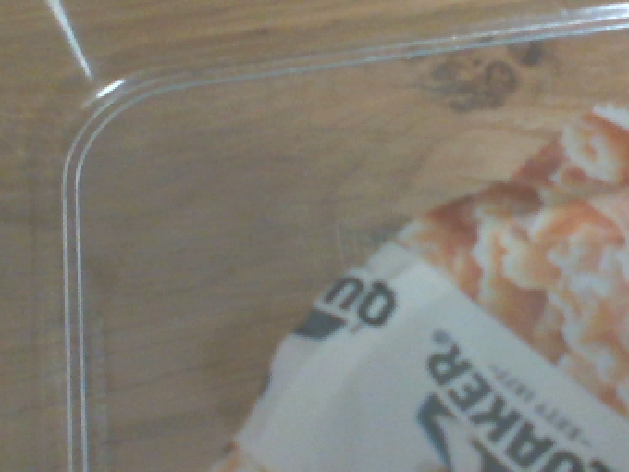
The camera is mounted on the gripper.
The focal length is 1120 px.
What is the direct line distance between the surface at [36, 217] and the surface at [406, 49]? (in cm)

14.3

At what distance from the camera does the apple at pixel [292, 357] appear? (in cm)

not in view

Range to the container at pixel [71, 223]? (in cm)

38.0

